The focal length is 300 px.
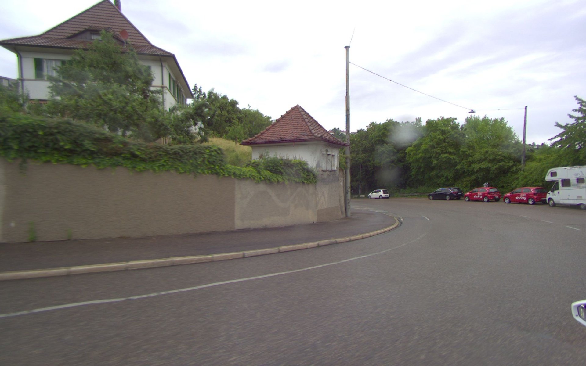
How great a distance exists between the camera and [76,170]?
7.12m

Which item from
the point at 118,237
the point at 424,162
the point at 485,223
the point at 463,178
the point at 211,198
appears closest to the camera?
the point at 118,237

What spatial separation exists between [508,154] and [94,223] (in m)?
39.9

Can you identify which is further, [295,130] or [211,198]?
[295,130]

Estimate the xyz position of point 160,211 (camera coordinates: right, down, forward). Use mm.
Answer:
(-3731, 704, 8313)

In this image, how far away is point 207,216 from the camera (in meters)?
9.26

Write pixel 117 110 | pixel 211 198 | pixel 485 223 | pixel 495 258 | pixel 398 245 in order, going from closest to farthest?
pixel 495 258, pixel 398 245, pixel 211 198, pixel 117 110, pixel 485 223

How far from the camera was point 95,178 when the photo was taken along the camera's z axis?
24.2ft

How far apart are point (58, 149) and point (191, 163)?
3129 millimetres

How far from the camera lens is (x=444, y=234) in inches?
452

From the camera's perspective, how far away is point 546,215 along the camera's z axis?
56.2ft

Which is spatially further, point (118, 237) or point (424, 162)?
point (424, 162)

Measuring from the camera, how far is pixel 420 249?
8.28 m

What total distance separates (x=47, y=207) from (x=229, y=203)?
464 centimetres

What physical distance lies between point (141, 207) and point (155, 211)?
0.38 metres

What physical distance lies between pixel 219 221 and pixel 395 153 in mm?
44807

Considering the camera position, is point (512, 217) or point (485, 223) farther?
point (512, 217)

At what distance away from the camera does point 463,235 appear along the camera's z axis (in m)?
11.1

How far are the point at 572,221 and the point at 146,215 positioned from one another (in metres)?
18.2

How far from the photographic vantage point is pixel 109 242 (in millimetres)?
7217

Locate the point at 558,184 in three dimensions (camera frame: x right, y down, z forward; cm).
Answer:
(1986, -5, 2266)

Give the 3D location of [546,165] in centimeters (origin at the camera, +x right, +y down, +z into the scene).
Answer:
(2391, -183, 2857)

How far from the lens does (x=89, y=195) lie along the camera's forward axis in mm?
7299
